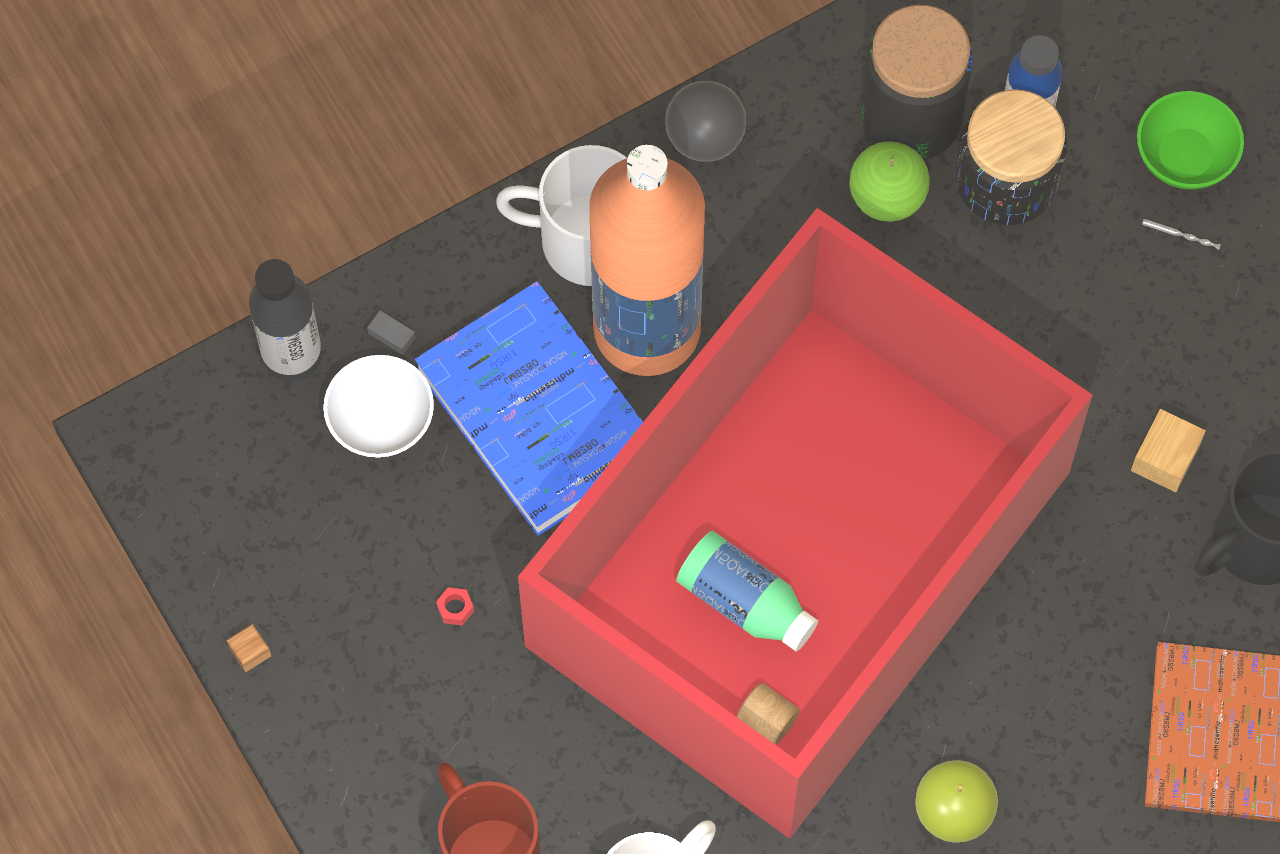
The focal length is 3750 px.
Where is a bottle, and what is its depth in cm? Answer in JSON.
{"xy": [284, 322], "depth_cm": 293.7}
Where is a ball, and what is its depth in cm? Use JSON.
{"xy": [705, 121], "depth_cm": 305.9}
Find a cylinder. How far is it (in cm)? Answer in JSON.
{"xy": [768, 713], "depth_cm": 290.4}
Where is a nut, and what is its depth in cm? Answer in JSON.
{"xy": [455, 595], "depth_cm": 296.8}
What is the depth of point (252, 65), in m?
3.998
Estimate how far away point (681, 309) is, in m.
2.942
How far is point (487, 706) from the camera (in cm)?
294.5
